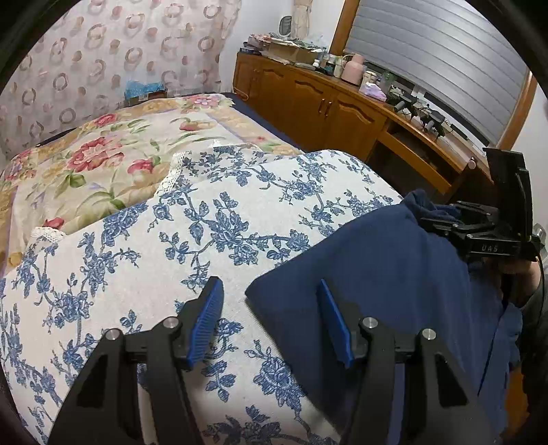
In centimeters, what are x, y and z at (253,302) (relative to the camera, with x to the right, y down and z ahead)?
(-1.1, 4.5, 12.1)

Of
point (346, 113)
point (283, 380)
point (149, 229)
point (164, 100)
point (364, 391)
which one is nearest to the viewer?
point (364, 391)

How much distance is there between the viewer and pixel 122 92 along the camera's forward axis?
42.90 inches

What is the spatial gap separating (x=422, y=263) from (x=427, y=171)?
981mm

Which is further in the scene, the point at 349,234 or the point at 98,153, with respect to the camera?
the point at 98,153

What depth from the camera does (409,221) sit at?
0.181m

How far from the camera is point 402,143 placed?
2.861 ft

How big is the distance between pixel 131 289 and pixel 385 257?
7.41 inches

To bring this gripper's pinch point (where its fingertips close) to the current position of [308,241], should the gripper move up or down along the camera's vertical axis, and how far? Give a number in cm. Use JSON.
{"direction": "up", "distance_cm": 2.4}

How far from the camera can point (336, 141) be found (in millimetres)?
1191

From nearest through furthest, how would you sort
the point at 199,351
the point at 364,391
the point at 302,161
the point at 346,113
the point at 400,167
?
the point at 364,391 → the point at 199,351 → the point at 302,161 → the point at 346,113 → the point at 400,167

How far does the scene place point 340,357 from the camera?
70 millimetres

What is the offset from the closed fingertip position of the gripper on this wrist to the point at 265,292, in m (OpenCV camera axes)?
(-0.003, 0.003, -0.012)

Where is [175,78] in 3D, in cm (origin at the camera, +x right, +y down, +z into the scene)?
(-79.9, -124.6, 130.1)

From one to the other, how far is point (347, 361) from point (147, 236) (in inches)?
5.92

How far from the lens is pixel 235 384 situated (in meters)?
0.095

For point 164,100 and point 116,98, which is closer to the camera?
point 164,100

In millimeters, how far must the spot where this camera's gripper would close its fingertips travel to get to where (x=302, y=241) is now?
52

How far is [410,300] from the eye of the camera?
0.418ft

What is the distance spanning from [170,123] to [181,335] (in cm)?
96.9

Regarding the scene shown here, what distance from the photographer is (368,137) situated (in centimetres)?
100.4

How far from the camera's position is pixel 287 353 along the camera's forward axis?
0.351 feet

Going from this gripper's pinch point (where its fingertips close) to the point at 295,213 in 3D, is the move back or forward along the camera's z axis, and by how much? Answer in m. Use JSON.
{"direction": "forward", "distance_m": 0.056}

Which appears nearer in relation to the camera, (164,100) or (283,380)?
(283,380)

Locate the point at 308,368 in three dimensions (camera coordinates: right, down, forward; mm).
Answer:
(21, 79, 98)

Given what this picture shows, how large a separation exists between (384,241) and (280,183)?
11.3cm

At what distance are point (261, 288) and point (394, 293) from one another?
0.321 feet
